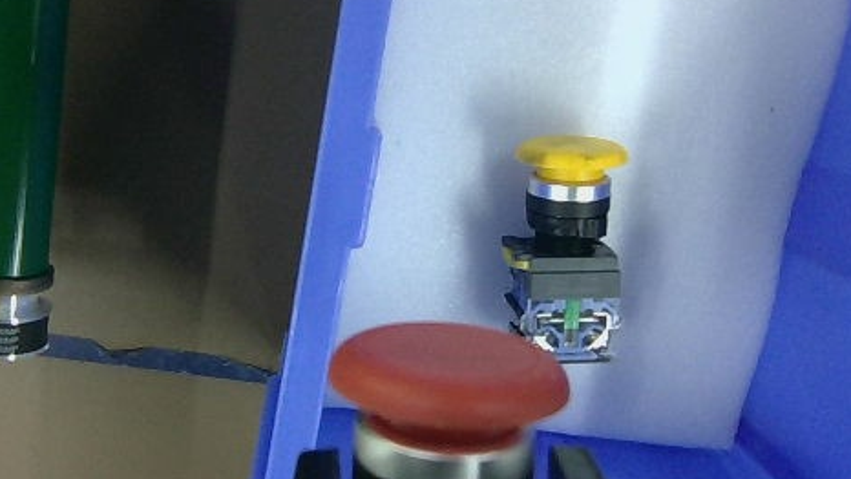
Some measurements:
What is the longest measurement of the red-capped button at column 451, row 384? Roughly is fine.
Approximately 4 cm.

For the yellow-capped button at column 568, row 159 and the red-capped button at column 451, row 384, which is farther from the camera?
The yellow-capped button.

How much length does the yellow-capped button at column 568, row 159 have? Roughly is fine.
Approximately 4 cm.

